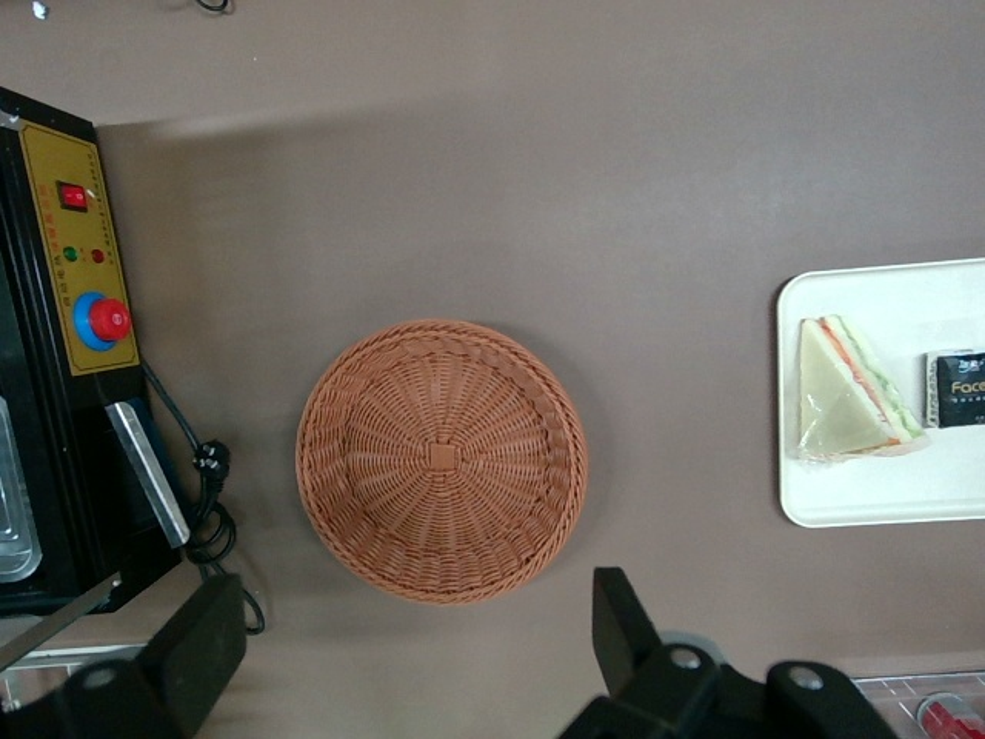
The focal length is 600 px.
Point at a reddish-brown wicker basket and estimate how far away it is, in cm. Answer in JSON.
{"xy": [442, 459], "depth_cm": 63.8}
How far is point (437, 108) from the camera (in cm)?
59.7
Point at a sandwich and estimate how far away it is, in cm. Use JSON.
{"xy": [854, 393], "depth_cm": 56.7}
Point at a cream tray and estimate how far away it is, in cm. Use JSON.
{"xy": [862, 510], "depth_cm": 62.6}
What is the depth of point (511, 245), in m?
0.612
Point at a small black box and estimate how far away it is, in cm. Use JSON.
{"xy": [958, 393], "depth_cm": 57.5}
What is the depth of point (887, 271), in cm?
59.0
